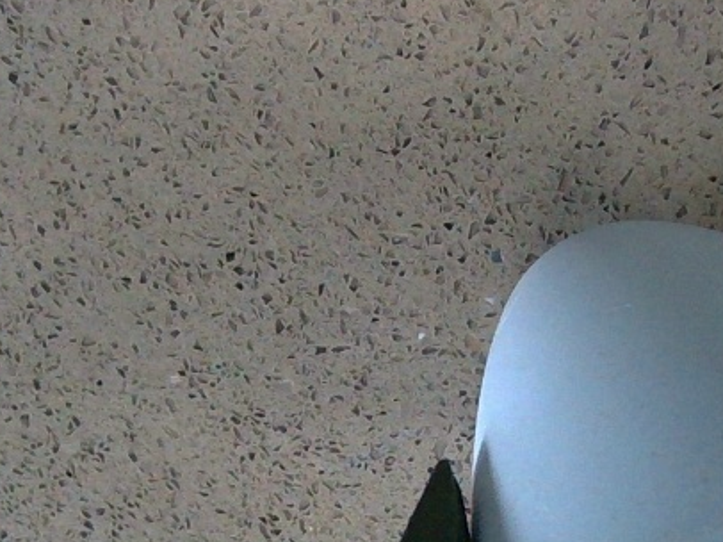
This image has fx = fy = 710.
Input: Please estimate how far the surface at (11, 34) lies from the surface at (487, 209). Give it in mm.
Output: 126 mm
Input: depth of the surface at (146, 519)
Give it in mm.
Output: 192 mm from the camera.
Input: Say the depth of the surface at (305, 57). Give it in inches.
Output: 6.9 in.
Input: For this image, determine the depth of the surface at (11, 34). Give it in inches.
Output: Roughly 7.4 in from the viewpoint.
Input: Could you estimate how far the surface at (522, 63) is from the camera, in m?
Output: 0.168 m from the camera.
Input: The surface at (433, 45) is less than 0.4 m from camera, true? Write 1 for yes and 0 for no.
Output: 1
